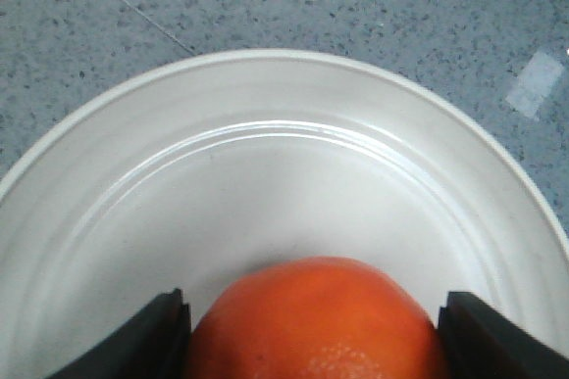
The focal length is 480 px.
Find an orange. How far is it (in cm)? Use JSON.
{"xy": [315, 371], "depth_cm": 9.1}
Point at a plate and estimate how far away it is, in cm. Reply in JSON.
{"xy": [223, 165], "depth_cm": 18.1}
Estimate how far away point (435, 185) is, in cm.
18.9
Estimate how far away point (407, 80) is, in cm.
17.3
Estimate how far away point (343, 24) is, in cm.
21.0
